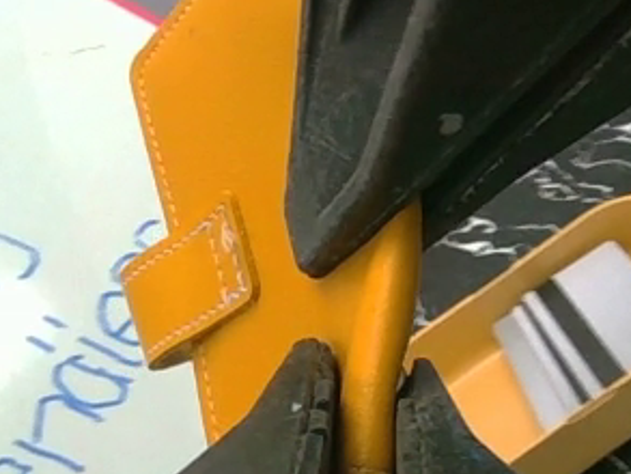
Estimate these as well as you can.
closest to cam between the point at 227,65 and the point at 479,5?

the point at 479,5

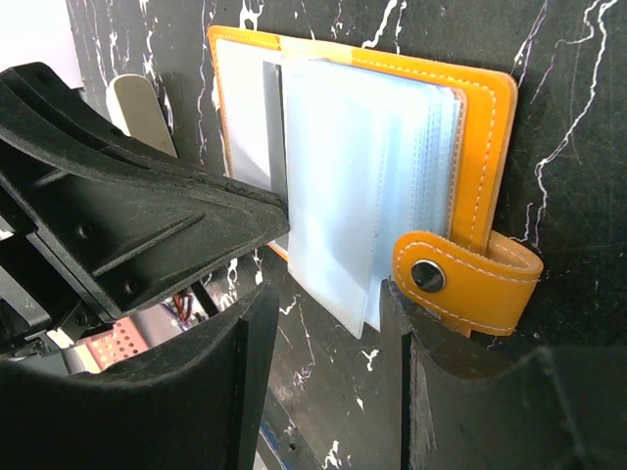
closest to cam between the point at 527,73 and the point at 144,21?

the point at 527,73

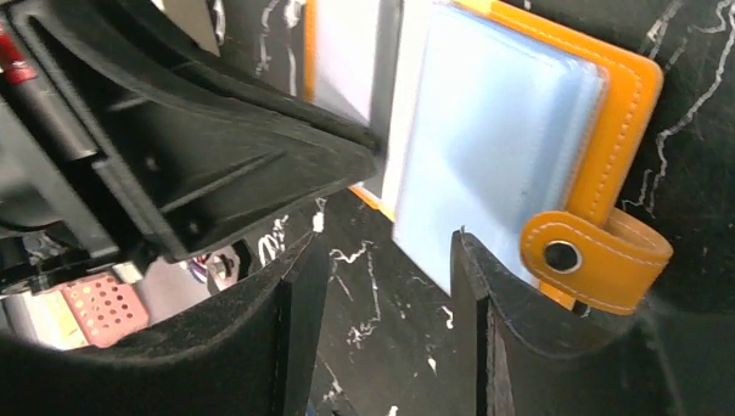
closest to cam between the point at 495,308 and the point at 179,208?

the point at 495,308

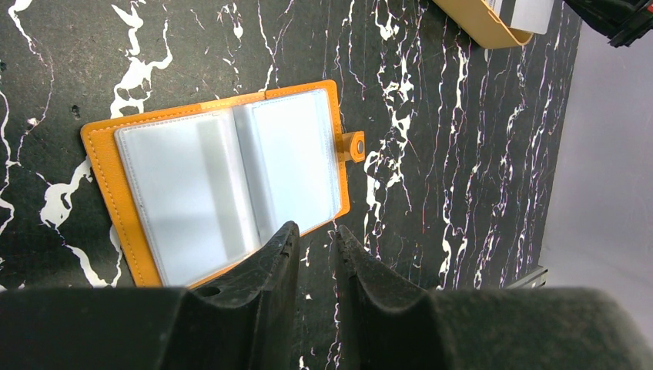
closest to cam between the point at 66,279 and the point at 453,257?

the point at 66,279

